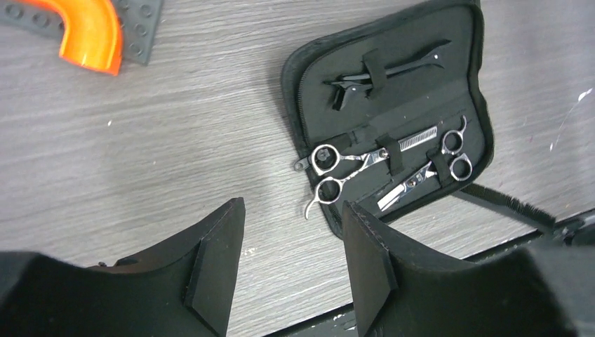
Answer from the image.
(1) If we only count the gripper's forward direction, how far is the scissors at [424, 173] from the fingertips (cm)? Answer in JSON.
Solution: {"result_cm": 11.5}
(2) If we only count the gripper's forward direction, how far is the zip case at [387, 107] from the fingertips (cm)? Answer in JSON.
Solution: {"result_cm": 15.9}
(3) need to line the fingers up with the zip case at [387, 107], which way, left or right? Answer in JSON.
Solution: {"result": "right"}
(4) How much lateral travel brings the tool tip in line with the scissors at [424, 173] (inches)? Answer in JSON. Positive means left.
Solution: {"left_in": -5.3}
